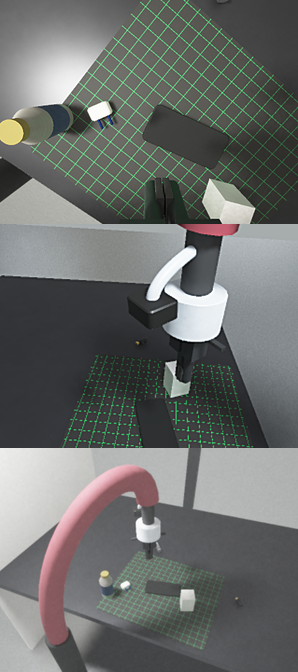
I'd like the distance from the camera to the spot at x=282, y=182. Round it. 35 cm or so.
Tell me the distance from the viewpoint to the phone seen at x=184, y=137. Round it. That's 33 cm.
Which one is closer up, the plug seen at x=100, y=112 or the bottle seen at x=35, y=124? Going with the bottle.
